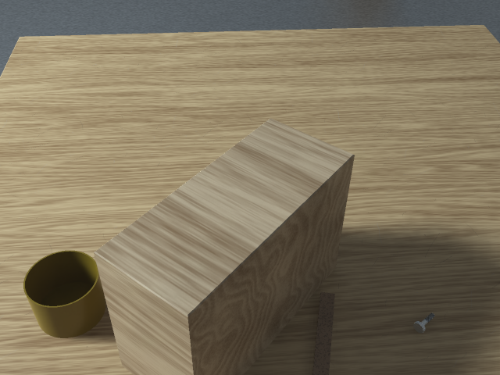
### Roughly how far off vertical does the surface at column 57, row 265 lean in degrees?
Roughly 1 degree

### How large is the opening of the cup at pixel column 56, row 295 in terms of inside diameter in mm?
Roughly 55 mm

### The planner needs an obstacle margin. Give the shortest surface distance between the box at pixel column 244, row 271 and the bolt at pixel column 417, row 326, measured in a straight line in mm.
Roughly 81 mm

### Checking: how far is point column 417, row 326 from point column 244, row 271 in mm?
Roughly 184 mm

